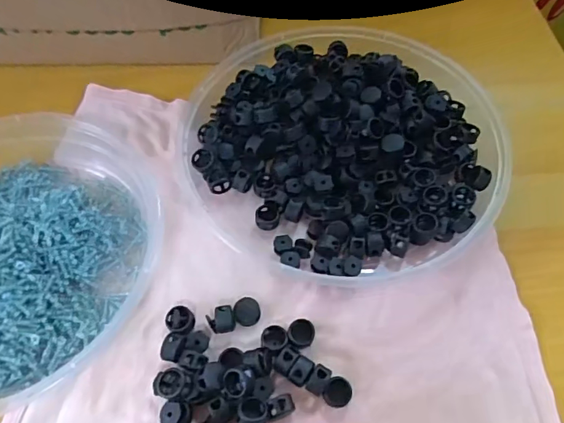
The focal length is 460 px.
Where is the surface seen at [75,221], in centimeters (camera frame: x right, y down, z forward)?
(-13.9, 0.7, 32.1)

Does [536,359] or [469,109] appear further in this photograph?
[469,109]

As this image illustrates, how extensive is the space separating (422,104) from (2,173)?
0.322 metres

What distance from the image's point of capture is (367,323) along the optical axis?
0.302 metres

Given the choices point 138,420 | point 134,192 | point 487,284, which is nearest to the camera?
point 138,420

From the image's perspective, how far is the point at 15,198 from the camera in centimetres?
33.9

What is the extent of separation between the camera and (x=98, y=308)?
302 mm

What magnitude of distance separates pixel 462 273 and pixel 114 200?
0.254 m

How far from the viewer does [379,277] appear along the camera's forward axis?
31.6cm

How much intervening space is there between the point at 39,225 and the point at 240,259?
0.443 feet

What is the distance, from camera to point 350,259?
309 mm

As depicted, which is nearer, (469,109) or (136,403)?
(136,403)

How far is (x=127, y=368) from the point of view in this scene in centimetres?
29.3

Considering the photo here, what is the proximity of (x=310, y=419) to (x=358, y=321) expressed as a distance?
0.067m

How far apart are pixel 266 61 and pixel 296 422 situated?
27.6cm

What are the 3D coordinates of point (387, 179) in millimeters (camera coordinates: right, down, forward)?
(78, -24, 339)

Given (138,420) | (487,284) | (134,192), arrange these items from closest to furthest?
(138,420) < (487,284) < (134,192)

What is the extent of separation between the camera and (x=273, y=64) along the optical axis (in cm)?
39.0

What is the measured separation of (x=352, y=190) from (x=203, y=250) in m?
0.117

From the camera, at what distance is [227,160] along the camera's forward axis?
349 millimetres

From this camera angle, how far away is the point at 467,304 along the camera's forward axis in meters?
0.305

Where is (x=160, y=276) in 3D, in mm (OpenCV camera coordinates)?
(-83, 44, 321)

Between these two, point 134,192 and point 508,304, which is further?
point 134,192
